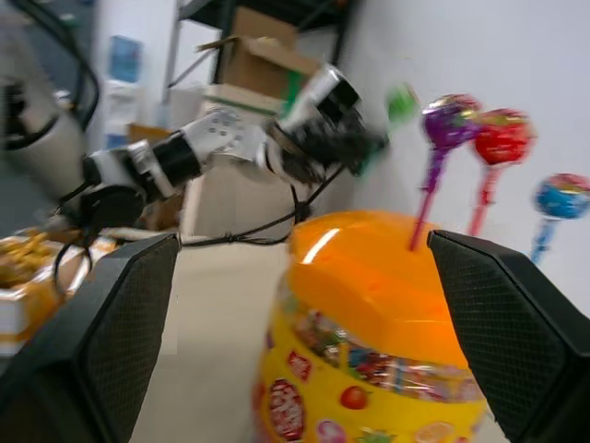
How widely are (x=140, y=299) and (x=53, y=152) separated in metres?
0.287

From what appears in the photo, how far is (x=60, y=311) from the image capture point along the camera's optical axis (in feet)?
0.210

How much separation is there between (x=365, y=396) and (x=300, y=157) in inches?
9.80

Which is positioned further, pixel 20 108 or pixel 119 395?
pixel 20 108

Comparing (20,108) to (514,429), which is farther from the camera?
(20,108)

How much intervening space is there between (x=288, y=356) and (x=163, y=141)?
26.6 cm

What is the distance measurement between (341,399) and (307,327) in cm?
4.2

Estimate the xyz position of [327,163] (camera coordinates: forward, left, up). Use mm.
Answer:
(381, -39, 60)

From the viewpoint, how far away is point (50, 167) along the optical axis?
303 mm

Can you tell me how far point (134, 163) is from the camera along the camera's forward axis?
36.7cm

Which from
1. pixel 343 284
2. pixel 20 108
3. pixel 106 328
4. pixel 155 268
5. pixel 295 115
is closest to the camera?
pixel 106 328

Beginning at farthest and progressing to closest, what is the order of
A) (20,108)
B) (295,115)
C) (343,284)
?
(295,115) > (20,108) > (343,284)

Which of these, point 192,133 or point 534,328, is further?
point 192,133

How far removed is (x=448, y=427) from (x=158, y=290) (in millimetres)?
174

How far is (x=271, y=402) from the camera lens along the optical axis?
0.237m

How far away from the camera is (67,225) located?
0.348m

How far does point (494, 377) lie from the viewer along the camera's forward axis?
2.83 inches

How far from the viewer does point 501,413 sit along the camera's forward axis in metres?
0.070

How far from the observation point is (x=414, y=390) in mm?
175

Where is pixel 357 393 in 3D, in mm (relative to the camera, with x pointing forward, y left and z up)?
(189, -35, -90)

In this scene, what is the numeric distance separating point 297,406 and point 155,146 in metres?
0.289

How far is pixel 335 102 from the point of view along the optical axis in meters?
0.371

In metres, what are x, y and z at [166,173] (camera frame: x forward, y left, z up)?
(0.377, 0.129, 0.049)
